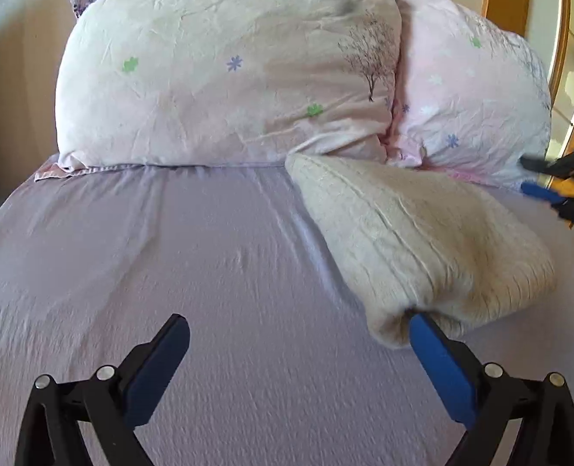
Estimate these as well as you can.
the folded cream sweater at (422, 241) depth estimate - 13.3 cm
the lilac bed at (172, 262) depth estimate - 20.6 cm
the point at (265, 392) depth estimate - 13.6 cm
the point at (164, 145) depth estimate - 28.7 cm
